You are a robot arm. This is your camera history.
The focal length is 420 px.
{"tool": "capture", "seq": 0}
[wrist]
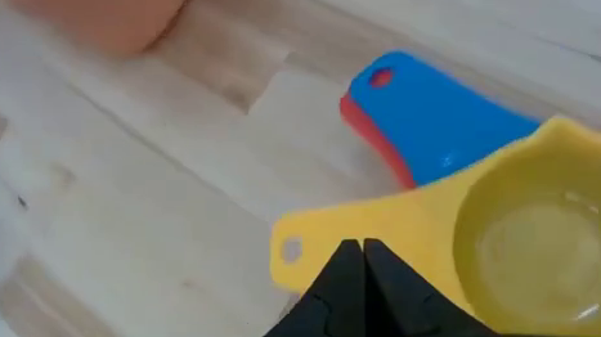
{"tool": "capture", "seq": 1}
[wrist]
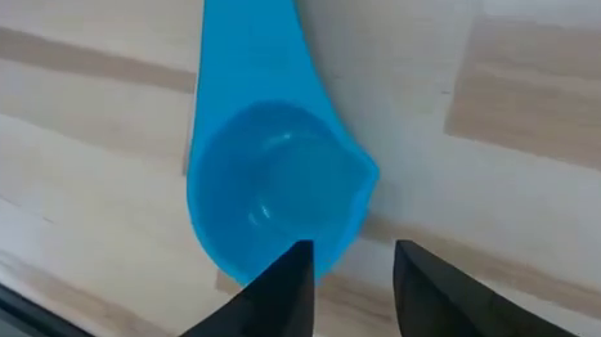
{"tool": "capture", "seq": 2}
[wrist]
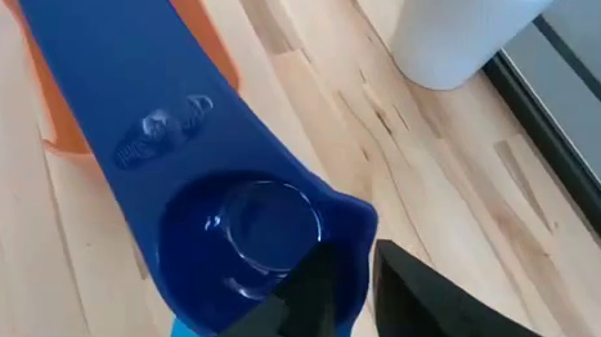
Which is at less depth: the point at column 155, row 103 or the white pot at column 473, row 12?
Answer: The point at column 155, row 103
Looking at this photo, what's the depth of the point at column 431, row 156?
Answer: 41.6 centimetres
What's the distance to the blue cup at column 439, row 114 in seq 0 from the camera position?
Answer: 14.0 centimetres
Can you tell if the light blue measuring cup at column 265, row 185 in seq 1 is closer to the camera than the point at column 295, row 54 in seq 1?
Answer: No
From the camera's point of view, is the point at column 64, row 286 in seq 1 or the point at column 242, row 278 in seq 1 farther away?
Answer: The point at column 64, row 286 in seq 1
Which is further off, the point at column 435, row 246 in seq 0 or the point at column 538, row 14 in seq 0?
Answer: The point at column 538, row 14 in seq 0
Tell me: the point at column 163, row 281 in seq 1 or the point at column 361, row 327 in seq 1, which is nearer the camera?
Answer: The point at column 361, row 327 in seq 1
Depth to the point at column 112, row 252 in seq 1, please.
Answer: 19.8 centimetres
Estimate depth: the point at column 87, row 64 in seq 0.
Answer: 28.3 centimetres
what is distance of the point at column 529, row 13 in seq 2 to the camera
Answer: 34.4 centimetres
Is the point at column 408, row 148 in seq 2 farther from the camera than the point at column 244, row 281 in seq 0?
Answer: Yes
